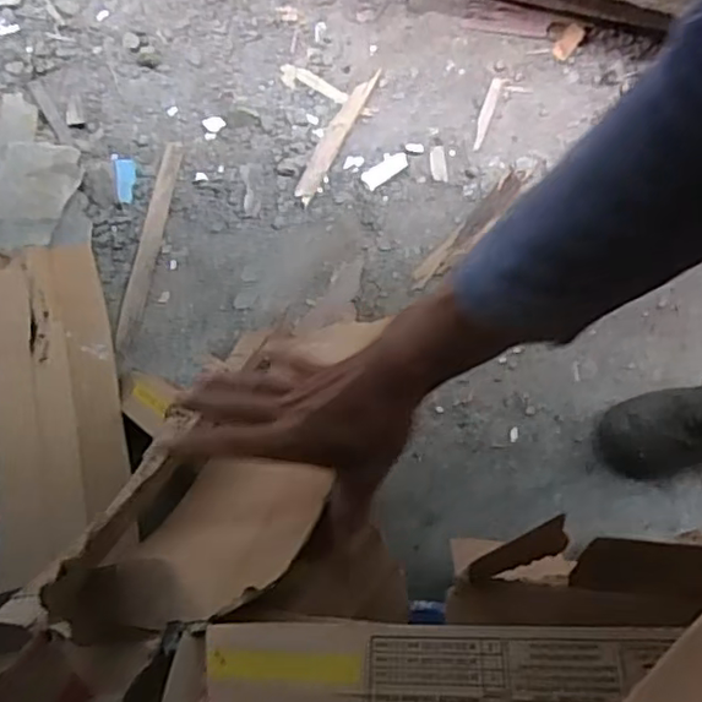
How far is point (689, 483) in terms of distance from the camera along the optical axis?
0.958 m

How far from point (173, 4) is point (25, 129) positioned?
0.290 metres

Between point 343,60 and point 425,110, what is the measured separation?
0.488 ft

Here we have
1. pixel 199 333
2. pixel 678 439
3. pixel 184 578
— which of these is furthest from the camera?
pixel 199 333

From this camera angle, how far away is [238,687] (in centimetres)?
40.1

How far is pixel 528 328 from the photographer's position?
16.14 inches

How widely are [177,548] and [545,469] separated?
0.566 metres

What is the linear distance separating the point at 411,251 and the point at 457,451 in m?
0.288

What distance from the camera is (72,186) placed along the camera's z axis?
1.022 metres

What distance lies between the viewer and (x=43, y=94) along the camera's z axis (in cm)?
106.9

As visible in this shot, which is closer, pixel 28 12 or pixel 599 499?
pixel 599 499

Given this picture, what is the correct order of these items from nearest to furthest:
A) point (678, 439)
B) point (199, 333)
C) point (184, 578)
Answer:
point (184, 578)
point (678, 439)
point (199, 333)

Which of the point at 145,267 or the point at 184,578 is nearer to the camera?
the point at 184,578

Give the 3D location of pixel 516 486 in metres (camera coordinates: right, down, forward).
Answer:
(0.217, 0.179, 0.942)

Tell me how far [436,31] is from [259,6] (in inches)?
10.73

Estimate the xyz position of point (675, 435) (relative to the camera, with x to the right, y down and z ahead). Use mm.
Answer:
(411, 107, 905)

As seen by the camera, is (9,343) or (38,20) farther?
(38,20)

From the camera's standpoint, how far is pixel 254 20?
43.73 inches

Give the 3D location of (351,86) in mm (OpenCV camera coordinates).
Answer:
(0, -395, 1088)

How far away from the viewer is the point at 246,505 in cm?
56.9

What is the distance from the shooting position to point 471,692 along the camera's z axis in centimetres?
39.1

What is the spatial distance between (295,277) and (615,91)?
55.3 centimetres

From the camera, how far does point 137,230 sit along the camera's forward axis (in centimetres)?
102.6
